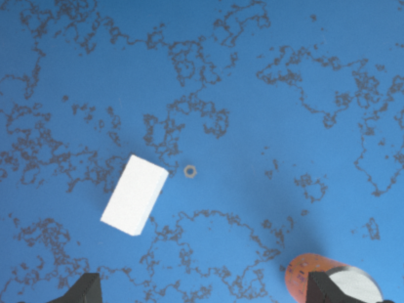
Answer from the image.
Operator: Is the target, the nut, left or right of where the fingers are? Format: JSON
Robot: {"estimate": "left"}
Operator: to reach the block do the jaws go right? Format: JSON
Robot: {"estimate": false}
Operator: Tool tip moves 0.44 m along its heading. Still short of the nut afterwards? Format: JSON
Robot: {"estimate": false}
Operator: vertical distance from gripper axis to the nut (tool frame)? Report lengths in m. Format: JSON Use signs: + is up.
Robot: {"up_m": 0.008}
